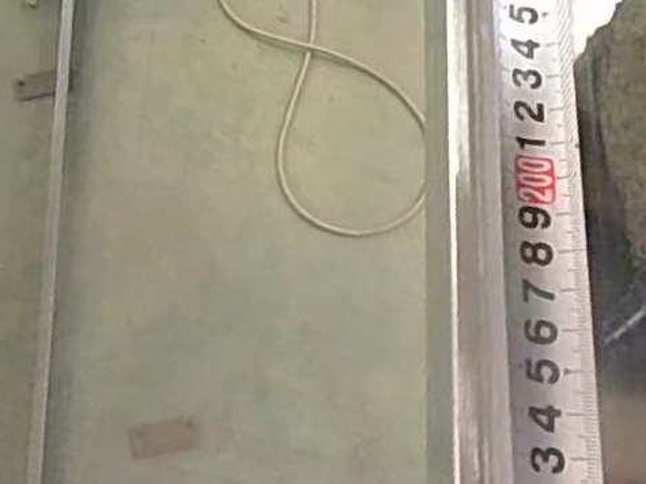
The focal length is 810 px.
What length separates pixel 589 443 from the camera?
18.8 centimetres

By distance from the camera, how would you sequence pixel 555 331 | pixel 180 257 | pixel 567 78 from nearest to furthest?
pixel 555 331 < pixel 567 78 < pixel 180 257

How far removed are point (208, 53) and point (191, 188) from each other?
0.764ft

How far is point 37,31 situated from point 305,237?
0.531m

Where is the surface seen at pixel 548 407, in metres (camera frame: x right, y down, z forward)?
(0.053, 0.039, 0.192)

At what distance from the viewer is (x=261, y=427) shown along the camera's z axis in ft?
3.515

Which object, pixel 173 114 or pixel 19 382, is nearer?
pixel 19 382

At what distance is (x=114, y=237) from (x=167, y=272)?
9.1 cm

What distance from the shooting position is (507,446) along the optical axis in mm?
186

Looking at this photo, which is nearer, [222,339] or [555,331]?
[555,331]

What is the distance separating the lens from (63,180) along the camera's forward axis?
1143mm

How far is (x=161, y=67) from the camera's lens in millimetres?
1241

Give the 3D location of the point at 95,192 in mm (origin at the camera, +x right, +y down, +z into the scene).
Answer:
(-327, -71, 1147)

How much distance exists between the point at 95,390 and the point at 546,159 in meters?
0.950

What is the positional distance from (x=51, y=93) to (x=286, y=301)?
0.475 meters

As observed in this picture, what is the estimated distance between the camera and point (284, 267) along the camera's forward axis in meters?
1.142

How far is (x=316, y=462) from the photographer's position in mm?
1060

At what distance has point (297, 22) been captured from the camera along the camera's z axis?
125.5 centimetres

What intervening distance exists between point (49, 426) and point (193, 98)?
1.706 ft

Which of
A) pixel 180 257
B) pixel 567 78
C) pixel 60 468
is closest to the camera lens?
pixel 567 78

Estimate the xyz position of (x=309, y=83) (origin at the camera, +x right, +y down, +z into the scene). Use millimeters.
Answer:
(-21, -242, 1232)

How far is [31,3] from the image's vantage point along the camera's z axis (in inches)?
48.81

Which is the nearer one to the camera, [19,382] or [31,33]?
[19,382]
